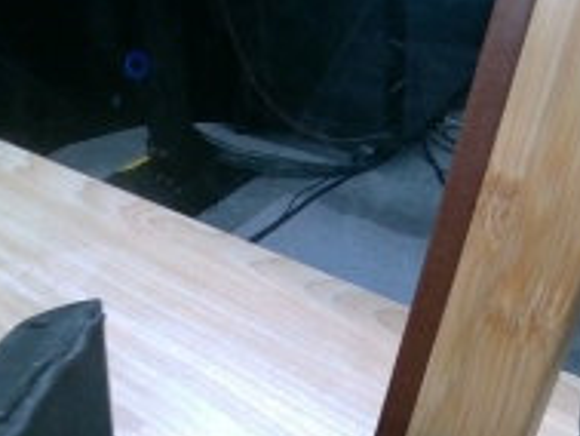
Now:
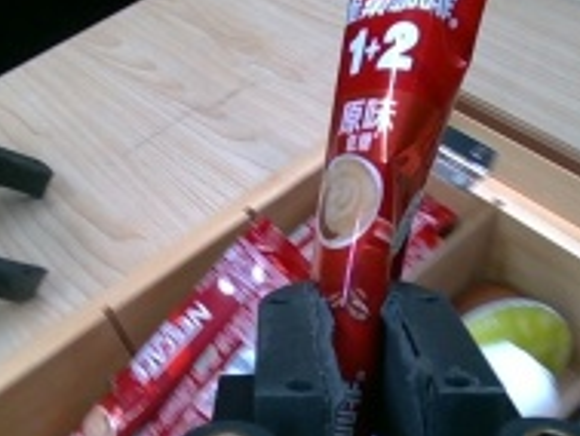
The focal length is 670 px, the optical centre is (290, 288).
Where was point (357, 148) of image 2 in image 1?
moved
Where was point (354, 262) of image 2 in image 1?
moved
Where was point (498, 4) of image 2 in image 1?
[126, 238]
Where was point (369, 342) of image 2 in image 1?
moved
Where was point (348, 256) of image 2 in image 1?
moved
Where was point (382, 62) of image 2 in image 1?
moved
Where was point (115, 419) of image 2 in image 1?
out of view
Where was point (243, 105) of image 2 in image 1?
out of view
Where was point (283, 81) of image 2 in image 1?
out of view
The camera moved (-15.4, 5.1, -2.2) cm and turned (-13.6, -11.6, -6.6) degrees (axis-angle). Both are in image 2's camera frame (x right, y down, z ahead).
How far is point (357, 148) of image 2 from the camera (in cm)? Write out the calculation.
Same point in image 1: it moved, so can't triangulate
Estimated depth ≈ 9.5 cm
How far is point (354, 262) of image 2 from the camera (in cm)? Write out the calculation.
Same point in image 1: it moved, so can't triangulate
Estimated depth ≈ 9.8 cm
